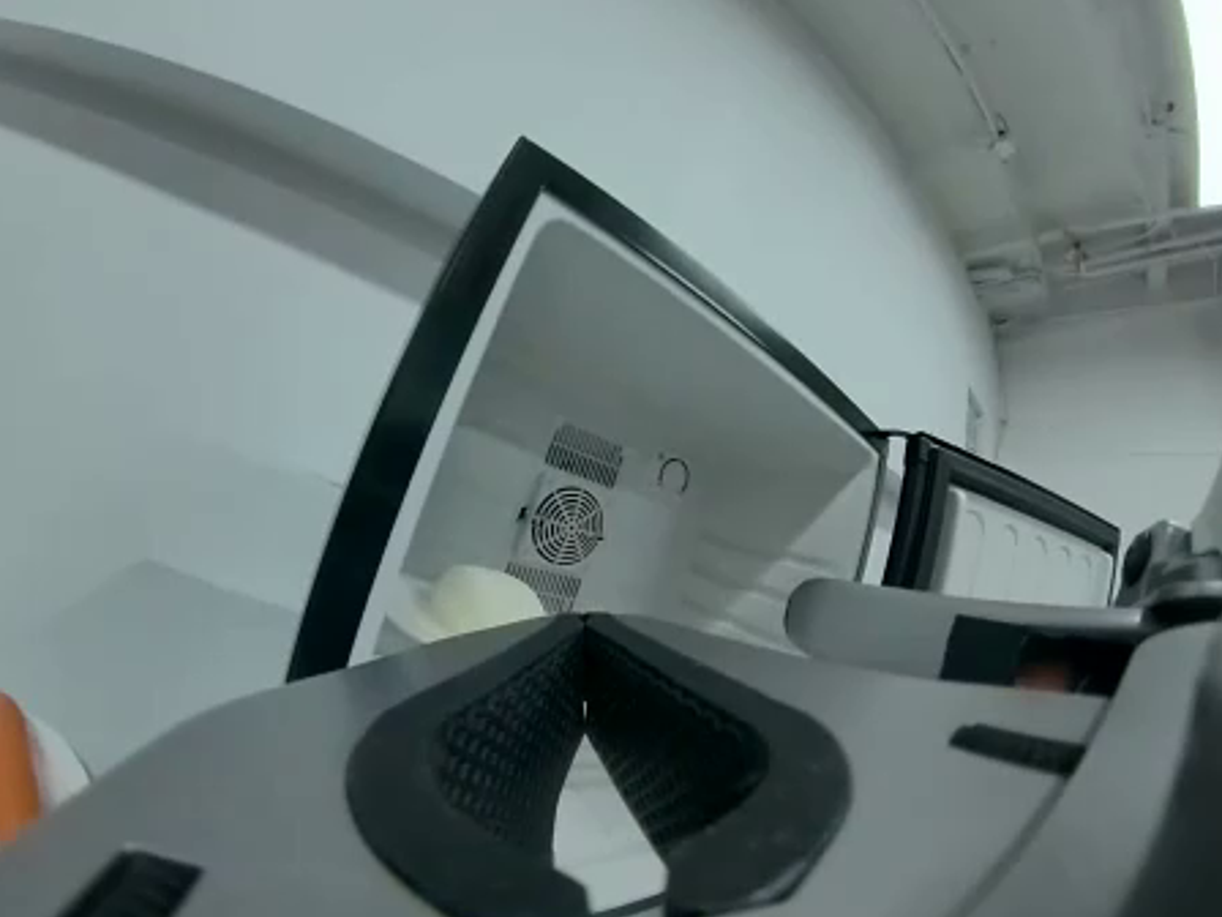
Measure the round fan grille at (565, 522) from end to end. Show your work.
Physical size ≈ 7.9 cm
Edges: (565, 487), (565, 563)
Apparent size = 563 - 487 = 76 px
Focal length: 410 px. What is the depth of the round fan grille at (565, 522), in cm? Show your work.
Depth = focal length × physical size / apparent size = 410 × 7.9 / 76 = 42.6 cm
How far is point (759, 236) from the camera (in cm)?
88.1
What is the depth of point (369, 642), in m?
0.143
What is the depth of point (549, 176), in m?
0.182
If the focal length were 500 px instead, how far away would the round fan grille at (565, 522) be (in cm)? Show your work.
Depth = focal length × physical size / apparent size = 500 × 7.9 / 76 = 52.0 cm
